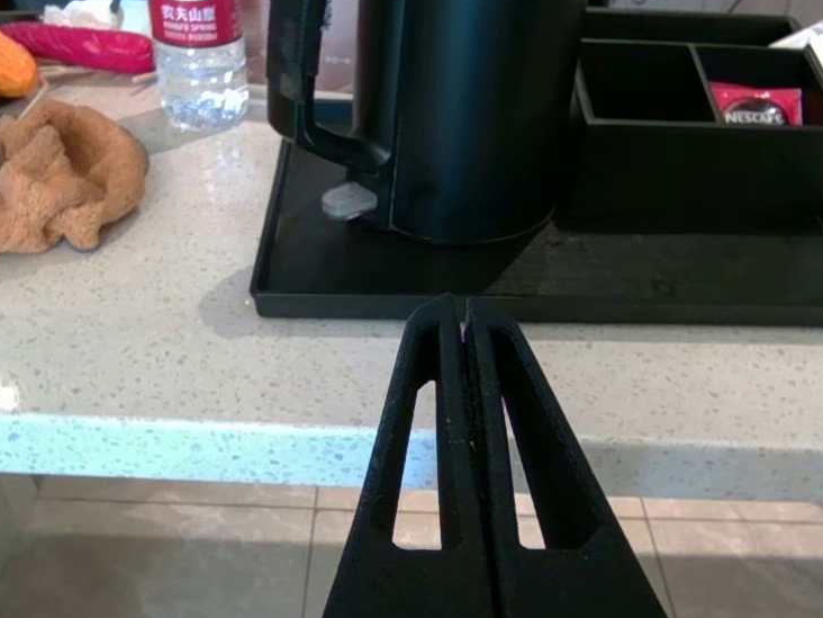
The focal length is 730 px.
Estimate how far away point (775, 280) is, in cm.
43.6
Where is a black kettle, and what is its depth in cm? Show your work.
Location: (449, 145)
Edges: (269, 95), (570, 95)
Size in pixels = 570 - 269 = 301 px
Real size ≈ 17.1 cm
Distance from the camera = focal length * real size / size in pixels = 730 * 17.1 / 301 = 41.5 cm
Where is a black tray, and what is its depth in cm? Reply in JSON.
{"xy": [814, 277], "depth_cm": 43.9}
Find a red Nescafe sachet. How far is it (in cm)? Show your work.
Location: (753, 106)
Edges: (716, 102), (800, 108)
Size in pixels = sqrt((800 - 716)^2 + (108 - 102)^2) = 84 px
Real size ≈ 5.7 cm
Distance from the camera = focal length * real size / size in pixels = 730 * 5.7 / 84 = 49.5 cm
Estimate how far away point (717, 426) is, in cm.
35.1
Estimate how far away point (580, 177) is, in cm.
46.6
